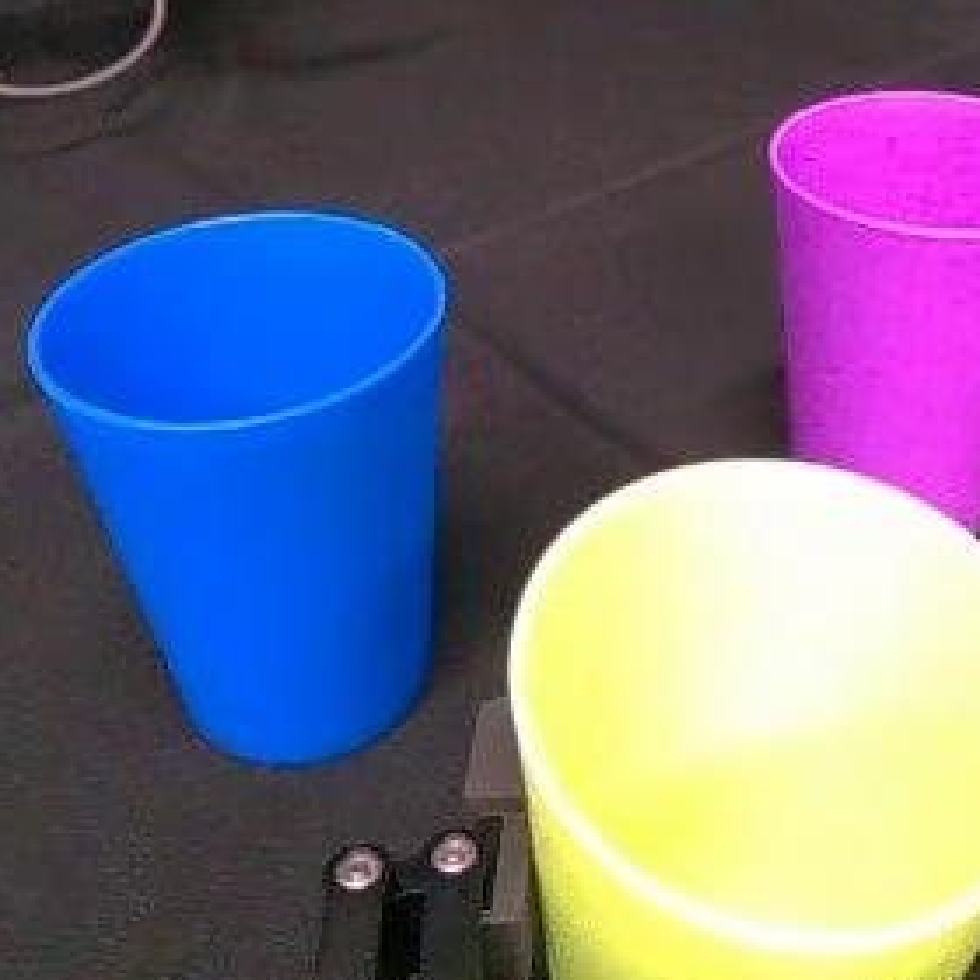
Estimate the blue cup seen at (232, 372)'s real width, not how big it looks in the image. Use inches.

About 2.1 in, judging by the image.

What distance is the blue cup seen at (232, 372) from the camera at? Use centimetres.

Depth: 25.3 cm.

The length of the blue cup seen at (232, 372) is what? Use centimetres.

Around 9.4 cm long.

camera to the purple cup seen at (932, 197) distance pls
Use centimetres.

30.4 cm from the camera.

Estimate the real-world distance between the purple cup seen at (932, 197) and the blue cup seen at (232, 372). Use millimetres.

I'd say 152 mm.

